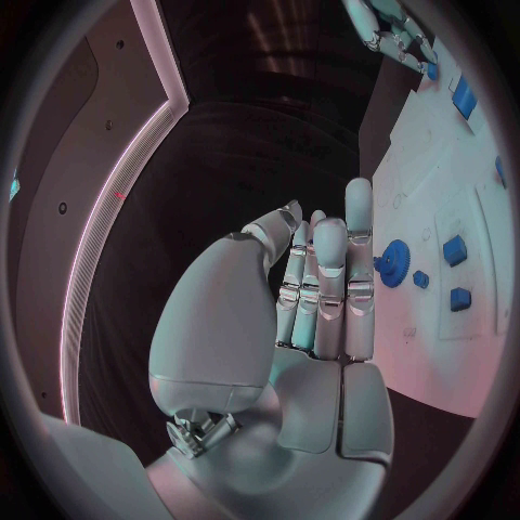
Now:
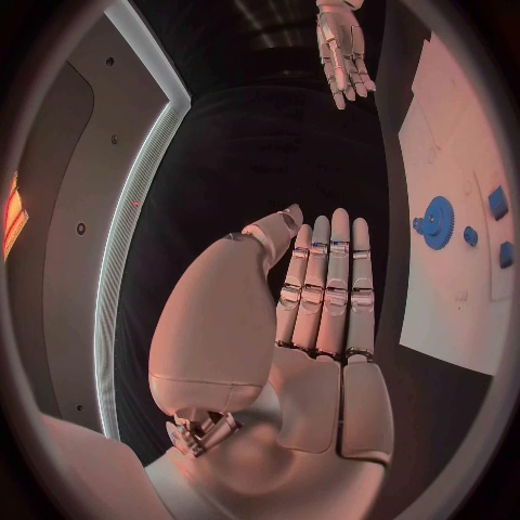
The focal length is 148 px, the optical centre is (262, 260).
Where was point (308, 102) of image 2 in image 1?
[299, 132]
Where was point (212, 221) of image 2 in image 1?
[190, 232]
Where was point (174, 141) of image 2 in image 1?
[167, 140]
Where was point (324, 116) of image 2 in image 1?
[312, 149]
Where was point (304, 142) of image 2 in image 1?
[289, 171]
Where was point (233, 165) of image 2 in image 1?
[217, 180]
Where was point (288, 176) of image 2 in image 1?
[268, 202]
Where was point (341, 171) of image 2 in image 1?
[320, 206]
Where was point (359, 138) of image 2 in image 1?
[342, 176]
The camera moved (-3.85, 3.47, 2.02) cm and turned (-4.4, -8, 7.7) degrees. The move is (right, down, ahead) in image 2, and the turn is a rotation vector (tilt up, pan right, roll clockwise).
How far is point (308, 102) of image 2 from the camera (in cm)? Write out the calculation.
In image 1: (299, 132)
Lens distortion: too large to triangulate
Depth by eye ≈ 70.9 cm
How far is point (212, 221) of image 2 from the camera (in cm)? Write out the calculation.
In image 1: (190, 232)
Lens distortion: too large to triangulate
Depth by eye ≈ 80.7 cm
